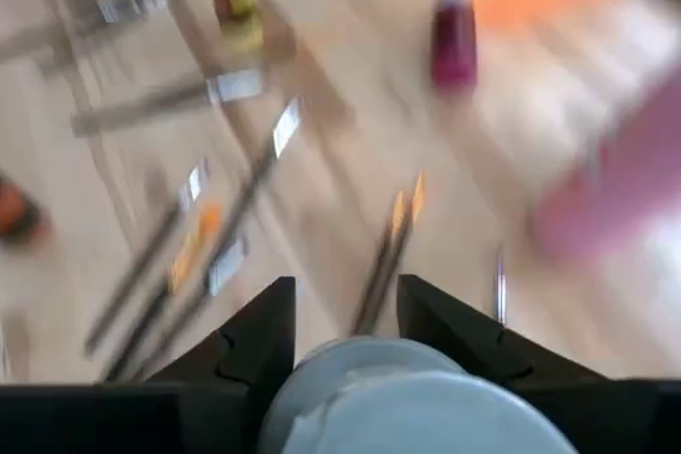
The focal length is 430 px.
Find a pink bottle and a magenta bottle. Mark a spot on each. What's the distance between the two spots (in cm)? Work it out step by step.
Pink bottle: pixel (659, 163), depth ≈ 18.1 cm
Magenta bottle: pixel (454, 21), depth ≈ 33.1 cm
Gap in the image plane ≈ 13.5 cm
Depth gap = 33.1 − 18.1 = 15.0 cm
Total distance = √(gap in the image plane² + depth gap²) = √(13.5² + 15.0²) = 20.2 cm
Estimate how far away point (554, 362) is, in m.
0.06
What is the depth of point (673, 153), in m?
0.17
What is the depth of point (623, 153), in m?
0.19
